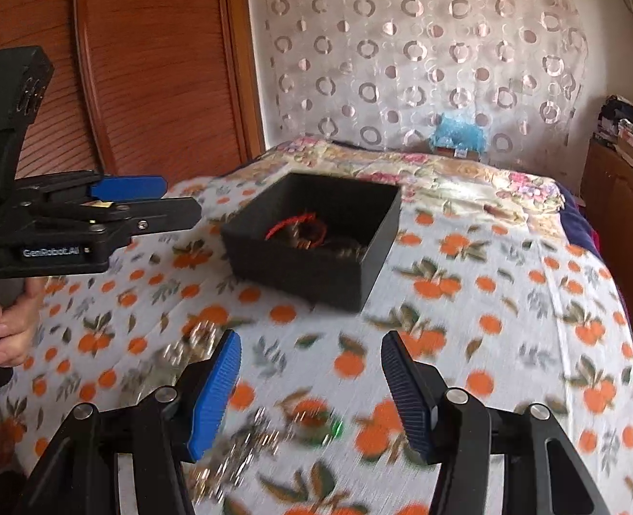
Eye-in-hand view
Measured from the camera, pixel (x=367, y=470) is 134 millimetres away.
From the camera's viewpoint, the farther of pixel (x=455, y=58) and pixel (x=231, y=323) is pixel (x=455, y=58).
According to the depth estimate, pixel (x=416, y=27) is 1402 millimetres from the camera.
